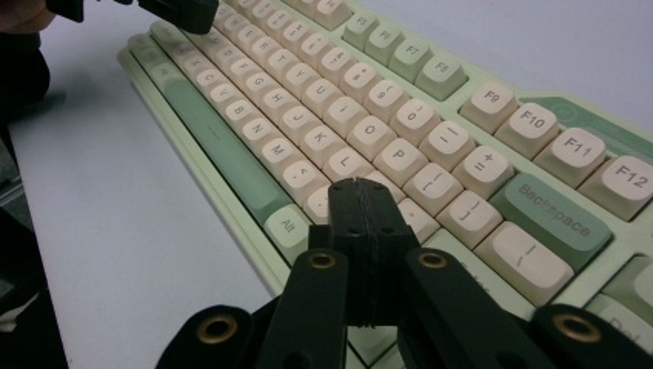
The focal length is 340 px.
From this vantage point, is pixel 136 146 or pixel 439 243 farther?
pixel 136 146

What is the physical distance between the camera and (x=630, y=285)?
0.342ft

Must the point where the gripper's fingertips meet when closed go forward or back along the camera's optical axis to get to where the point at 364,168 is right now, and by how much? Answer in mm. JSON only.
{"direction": "forward", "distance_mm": 34}

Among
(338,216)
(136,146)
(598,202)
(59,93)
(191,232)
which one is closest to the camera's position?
(338,216)

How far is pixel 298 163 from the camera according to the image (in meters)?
0.15

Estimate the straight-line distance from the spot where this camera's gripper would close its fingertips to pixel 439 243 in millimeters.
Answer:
38

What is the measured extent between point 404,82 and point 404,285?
12.6cm

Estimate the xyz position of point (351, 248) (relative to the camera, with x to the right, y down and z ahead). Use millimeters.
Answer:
(6, 14, 75)

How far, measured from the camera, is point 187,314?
0.16m

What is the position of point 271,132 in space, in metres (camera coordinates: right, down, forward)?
(-0.027, -0.026, 0.167)

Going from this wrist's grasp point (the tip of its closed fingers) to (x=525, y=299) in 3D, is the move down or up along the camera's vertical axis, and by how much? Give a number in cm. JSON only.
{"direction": "down", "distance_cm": 3.2}

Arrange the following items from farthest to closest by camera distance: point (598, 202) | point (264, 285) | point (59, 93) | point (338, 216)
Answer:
1. point (59, 93)
2. point (264, 285)
3. point (598, 202)
4. point (338, 216)

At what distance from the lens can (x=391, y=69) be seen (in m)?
0.17

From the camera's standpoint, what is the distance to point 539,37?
0.21 meters

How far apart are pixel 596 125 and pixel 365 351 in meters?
0.13

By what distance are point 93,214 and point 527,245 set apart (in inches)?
8.79

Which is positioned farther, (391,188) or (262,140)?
(262,140)

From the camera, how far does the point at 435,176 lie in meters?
0.14

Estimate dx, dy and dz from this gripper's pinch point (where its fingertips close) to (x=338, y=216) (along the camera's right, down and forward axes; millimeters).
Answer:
(-6, 1, -29)

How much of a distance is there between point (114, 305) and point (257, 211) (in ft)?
0.30

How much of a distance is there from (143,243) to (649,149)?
23.3cm

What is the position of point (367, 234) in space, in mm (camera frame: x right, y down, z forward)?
(9, 11, 75)

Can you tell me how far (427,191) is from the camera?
0.441 ft

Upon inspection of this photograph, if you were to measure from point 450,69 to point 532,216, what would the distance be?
0.08 meters

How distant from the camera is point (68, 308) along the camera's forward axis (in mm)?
168

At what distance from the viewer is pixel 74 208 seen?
0.664 ft

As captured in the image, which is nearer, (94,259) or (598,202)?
(598,202)
